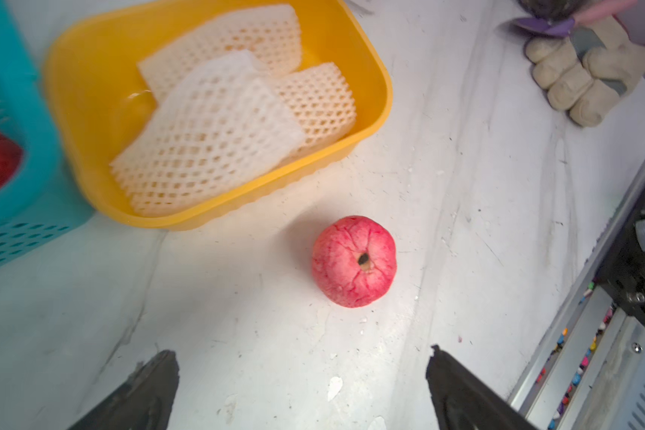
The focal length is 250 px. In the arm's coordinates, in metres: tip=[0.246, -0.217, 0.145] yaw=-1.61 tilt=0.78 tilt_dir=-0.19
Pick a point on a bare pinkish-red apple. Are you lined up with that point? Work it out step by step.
Bare pinkish-red apple: pixel (354, 248)
Going straight down, the gripper lands at: (285, 332)
Gap right in the image ≈ 0.045 m
Gap up in the image ≈ 0.058 m
Image right, in the arm's axes = (cos(yaw), sin(yaw)) = (cos(-1.61), sin(-1.61)) = (-0.039, -0.999)
Image up, in the arm's axes = (-sin(yaw), cos(yaw)) = (0.999, -0.039)
Move = gap right · image right + gap up · image up = 0.045 · (-0.039, -0.999) + 0.058 · (0.999, -0.039) = (0.056, -0.047) m
New position = tip + move = (0.246, -0.217) + (0.056, -0.047) = (0.302, -0.264) m
Length of the move = √(0.056² + (-0.047)²) = 0.073 m
Lined up (within 0.02 m)? 0.073 ≥ 0.02, so no
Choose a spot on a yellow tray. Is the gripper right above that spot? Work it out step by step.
Yellow tray: pixel (101, 100)
Going straight down, the gripper lands at: (285, 332)
Gap right in the image ≈ -0.163 m
Gap up in the image ≈ 0.178 m
Image right, in the arm's axes = (cos(yaw), sin(yaw)) = (cos(-1.61), sin(-1.61)) = (-0.039, -0.999)
Image up, in the arm's axes = (-sin(yaw), cos(yaw)) = (0.999, -0.039)
Move = gap right · image right + gap up · image up = -0.163 · (-0.039, -0.999) + 0.178 · (0.999, -0.039) = (0.184, 0.156) m
New position = tip + move = (0.246, -0.217) + (0.184, 0.156) = (0.430, -0.061) m
Length of the move = √(0.184² + 0.156²) = 0.241 m
Lined up (within 0.02 m)? 0.241 ≥ 0.02, so no
